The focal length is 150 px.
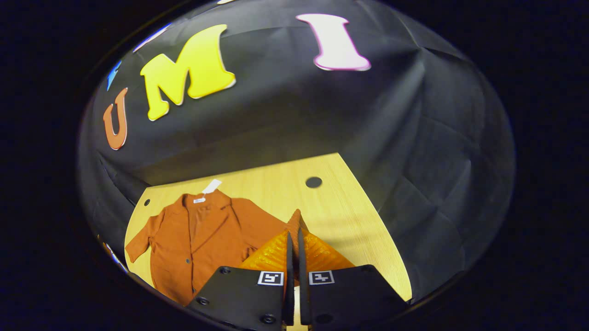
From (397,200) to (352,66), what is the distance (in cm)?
74.8

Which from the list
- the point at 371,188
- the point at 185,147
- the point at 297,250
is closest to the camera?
the point at 297,250

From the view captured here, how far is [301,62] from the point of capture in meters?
0.297

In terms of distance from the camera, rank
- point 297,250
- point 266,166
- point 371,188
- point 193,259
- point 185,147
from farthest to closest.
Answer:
point 371,188, point 266,166, point 185,147, point 193,259, point 297,250

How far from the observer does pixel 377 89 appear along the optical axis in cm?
36.6

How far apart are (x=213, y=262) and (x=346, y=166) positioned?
56.1 centimetres

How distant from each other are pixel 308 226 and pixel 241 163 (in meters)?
0.365

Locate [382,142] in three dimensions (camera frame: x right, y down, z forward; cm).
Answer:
(35.7, -12.5, 52.4)

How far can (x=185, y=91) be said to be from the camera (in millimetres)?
282

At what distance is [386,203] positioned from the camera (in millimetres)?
743

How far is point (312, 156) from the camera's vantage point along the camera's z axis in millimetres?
578

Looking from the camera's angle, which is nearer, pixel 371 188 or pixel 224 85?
pixel 224 85

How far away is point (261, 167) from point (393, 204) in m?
0.741

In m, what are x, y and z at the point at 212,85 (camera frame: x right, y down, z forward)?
(-0.230, -0.264, 0.298)

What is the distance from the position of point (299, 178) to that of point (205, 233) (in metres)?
0.368

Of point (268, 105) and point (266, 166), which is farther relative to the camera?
point (266, 166)

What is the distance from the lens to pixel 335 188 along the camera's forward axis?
44.8 centimetres

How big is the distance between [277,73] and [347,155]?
432 mm

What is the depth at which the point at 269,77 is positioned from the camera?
31.8 cm

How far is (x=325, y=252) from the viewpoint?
9.3 centimetres

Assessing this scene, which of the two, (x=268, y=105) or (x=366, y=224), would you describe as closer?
(x=366, y=224)

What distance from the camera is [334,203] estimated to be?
39.9 cm

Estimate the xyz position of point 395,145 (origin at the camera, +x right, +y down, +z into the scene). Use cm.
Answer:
(42.8, -11.9, 52.2)
